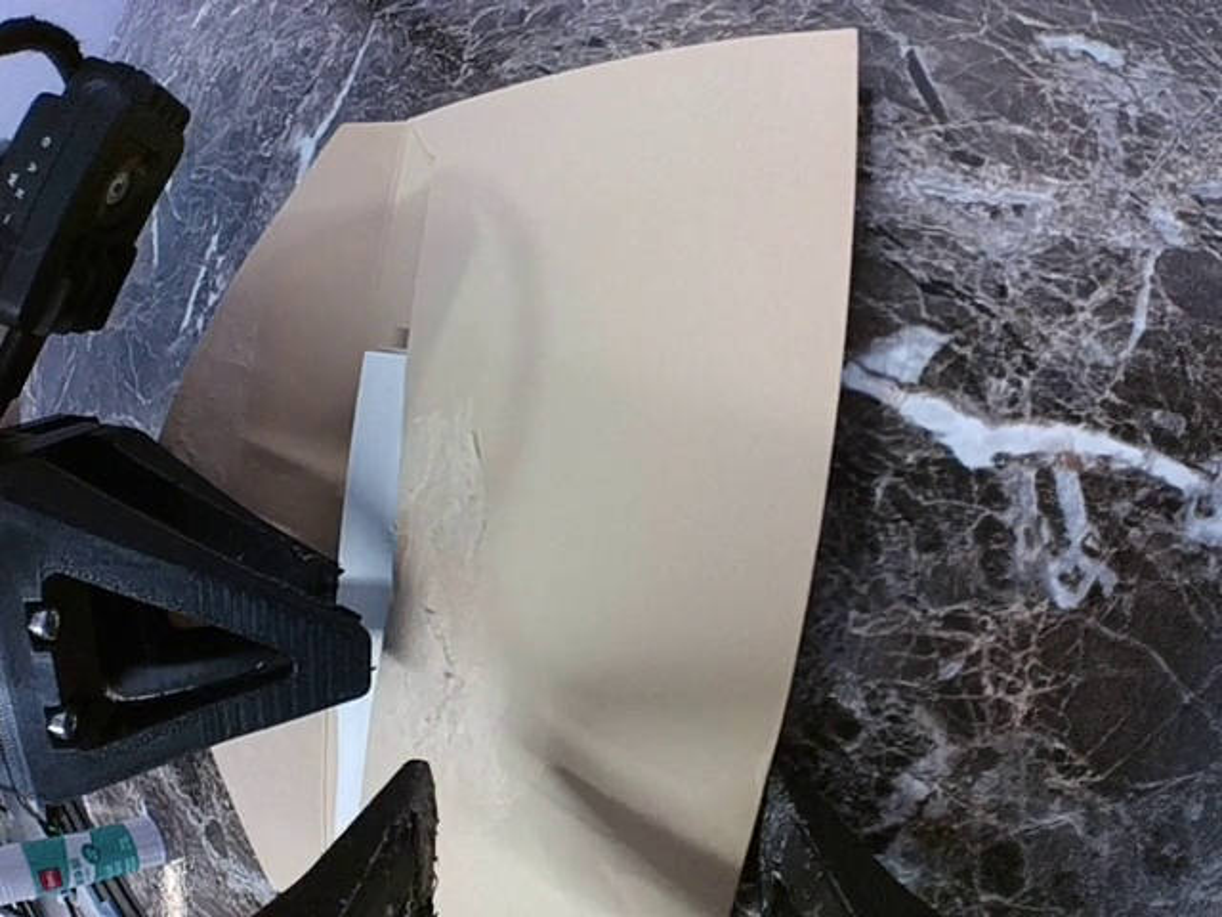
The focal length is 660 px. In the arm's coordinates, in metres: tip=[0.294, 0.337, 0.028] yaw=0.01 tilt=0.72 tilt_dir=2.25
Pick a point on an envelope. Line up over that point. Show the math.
Envelope: at (604, 247)
Where the gripper would land: (624, 773)
Error right in the image ~ -0.003 m
Error up in the image ~ 0.091 m
Image right, in the arm's axes = (cos(yaw), sin(yaw)) = (cos(0.01), sin(0.01)) = (1.000, 0.010)
Image up, in the arm's axes = (-sin(yaw), cos(yaw)) = (-0.010, 1.000)
Move = error right * image right + error up * image up = -0.003 * (1.000, 0.010) + 0.091 * (-0.010, 1.000) = (-0.004, 0.091) m
Target = tip + move = (0.294, 0.337) + (-0.004, 0.091) = (0.290, 0.428) m
Length of the move = sqrt((-0.004)**2 + 0.091**2) = 0.091 m
Lined up to begin with (within 0.02 m)? 0.091 >= 0.02, so no
